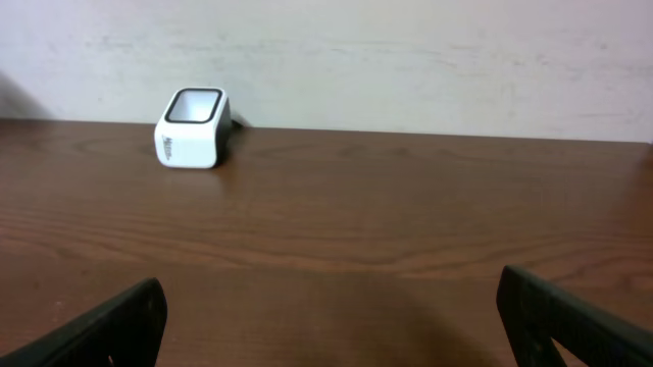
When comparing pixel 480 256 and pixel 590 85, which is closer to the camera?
pixel 480 256

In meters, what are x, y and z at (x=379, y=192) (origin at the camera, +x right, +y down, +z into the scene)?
(0.074, 0.013, 0.442)

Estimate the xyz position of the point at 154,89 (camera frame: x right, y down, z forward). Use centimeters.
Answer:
(-30.6, -16.8, 59.5)

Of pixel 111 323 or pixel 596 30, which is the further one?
pixel 596 30

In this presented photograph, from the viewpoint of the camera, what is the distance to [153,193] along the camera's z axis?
435 millimetres

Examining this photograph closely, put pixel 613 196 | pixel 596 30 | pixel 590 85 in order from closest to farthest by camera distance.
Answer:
pixel 613 196 < pixel 596 30 < pixel 590 85

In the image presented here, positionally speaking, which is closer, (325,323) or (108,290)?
(325,323)

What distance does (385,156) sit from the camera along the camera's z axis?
20.83 inches

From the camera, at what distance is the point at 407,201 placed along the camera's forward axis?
1.390 ft

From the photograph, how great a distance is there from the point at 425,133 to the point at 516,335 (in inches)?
21.88

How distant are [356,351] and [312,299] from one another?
60 mm

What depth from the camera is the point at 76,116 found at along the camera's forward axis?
25.07 inches

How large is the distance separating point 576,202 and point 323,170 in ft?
1.107

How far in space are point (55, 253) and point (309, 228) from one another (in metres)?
0.266

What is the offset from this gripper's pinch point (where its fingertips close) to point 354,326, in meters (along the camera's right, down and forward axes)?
(0.026, 0.084, 0.177)

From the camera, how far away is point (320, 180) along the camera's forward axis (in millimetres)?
466

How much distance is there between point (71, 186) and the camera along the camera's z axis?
447 mm

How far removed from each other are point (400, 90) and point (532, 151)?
244 millimetres

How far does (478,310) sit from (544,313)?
0.786ft

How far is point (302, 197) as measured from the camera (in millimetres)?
431

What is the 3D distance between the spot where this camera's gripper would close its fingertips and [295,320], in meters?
0.200

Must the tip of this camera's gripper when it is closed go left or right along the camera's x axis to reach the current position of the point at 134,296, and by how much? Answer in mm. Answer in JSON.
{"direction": "left", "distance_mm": 47}

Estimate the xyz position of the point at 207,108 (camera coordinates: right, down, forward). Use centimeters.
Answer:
(-17.5, -11.1, 49.7)

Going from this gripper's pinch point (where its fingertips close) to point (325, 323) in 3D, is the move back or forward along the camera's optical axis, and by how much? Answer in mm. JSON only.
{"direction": "forward", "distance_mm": 180}

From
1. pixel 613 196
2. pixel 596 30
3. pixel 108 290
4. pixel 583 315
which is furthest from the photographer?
pixel 596 30

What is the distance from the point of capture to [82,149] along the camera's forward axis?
0.540 m

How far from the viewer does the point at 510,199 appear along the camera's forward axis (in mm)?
431
